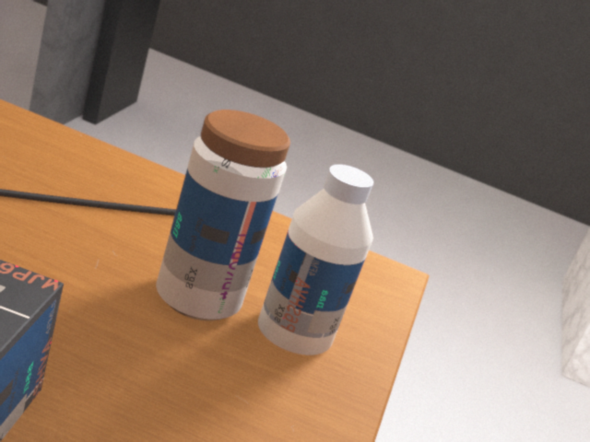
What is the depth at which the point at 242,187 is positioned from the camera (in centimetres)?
55.7

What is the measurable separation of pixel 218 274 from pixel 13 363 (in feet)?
0.59

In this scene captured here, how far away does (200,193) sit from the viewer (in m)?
0.57

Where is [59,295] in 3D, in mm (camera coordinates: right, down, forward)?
(-125, 39, 469)

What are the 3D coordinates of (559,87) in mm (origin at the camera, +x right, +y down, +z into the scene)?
(828, -421, 2771)

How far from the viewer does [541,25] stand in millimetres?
2723

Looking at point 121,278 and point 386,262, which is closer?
point 121,278

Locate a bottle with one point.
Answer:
(319, 264)

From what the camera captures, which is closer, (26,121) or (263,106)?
(26,121)

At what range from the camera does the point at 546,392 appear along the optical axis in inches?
75.63

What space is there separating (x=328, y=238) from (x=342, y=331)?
107 mm

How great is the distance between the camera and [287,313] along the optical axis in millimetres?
599

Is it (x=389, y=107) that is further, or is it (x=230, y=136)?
(x=389, y=107)

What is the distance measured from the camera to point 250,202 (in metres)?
0.56

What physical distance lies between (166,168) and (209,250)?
243 millimetres

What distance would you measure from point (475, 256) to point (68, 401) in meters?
2.03

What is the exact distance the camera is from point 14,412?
0.46 meters

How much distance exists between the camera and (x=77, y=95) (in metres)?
2.39
